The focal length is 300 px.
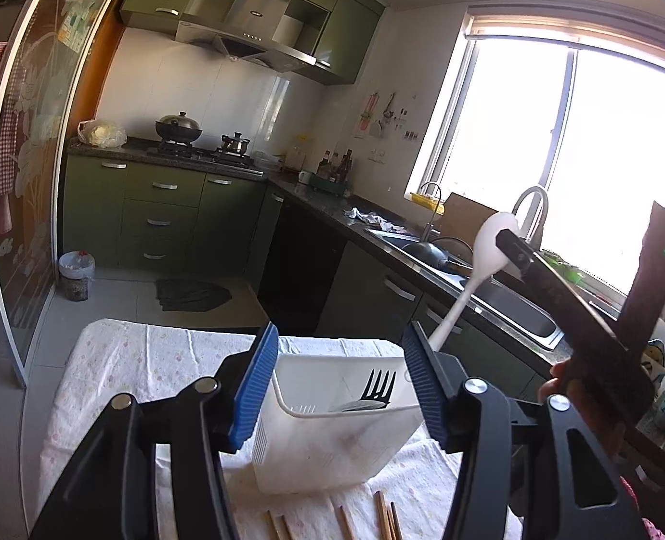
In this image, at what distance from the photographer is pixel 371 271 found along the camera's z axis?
3.359 ft

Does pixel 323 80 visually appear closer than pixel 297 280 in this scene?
No

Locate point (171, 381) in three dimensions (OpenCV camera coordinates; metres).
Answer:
(-0.209, 0.148, 0.326)

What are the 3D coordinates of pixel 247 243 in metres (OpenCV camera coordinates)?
(-0.564, -0.172, 1.917)

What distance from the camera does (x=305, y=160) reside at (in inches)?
91.15

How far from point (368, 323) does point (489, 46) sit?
1.743 metres

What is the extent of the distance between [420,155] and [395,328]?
1097 mm

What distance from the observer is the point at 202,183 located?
1.551 metres

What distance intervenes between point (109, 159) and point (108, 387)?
1.485 metres

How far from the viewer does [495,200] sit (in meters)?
1.306

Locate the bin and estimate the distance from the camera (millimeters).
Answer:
(336,417), 185 millimeters

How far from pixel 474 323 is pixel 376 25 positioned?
2.248 meters

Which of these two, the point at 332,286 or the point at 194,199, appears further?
the point at 194,199

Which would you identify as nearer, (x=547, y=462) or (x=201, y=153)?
(x=547, y=462)

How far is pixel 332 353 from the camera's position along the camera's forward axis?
514mm

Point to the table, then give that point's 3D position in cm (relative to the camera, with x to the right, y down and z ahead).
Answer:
(116, 365), at (-28.7, 13.0, 30.3)

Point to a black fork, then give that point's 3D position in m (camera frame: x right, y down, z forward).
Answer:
(381, 385), at (0.039, 0.095, 0.227)

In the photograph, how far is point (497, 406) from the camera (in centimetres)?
6.7

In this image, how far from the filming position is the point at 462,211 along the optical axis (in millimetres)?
1324

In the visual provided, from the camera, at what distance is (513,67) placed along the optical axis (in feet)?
3.707
